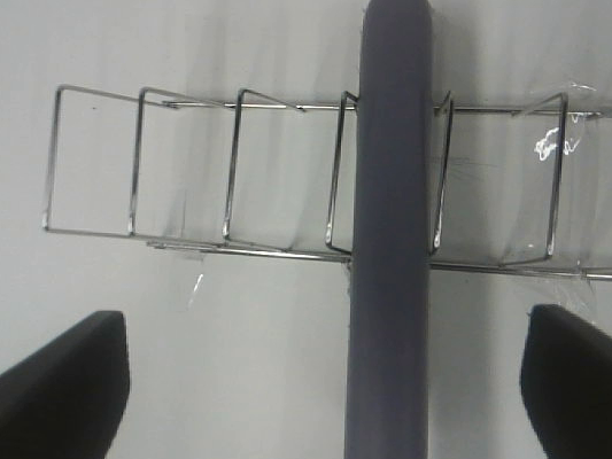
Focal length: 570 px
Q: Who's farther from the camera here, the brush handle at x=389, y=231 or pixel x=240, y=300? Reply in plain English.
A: When the brush handle at x=389, y=231 and pixel x=240, y=300 are compared by camera distance, the farther is pixel x=240, y=300.
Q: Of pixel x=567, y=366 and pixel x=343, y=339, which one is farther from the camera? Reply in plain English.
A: Measured from the camera, the farther of pixel x=343, y=339 and pixel x=567, y=366 is pixel x=343, y=339.
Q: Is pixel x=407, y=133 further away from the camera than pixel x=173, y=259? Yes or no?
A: no
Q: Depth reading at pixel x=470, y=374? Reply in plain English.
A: As far as I can tell, pixel x=470, y=374 is 29.6 cm from the camera.
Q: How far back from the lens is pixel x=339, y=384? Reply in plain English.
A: The z-distance from the camera to pixel x=339, y=384 is 30.9 cm.
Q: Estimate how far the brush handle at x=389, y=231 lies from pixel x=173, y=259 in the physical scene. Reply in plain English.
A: Pixel x=173, y=259 and the brush handle at x=389, y=231 are 14.6 cm apart.
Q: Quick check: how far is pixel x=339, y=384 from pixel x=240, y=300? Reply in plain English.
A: Straight-line distance, pixel x=339, y=384 to pixel x=240, y=300: 7.0 cm.
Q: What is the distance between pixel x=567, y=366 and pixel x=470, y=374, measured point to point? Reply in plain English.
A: Pixel x=470, y=374 lies at a distance from pixel x=567, y=366 of about 20.4 cm.
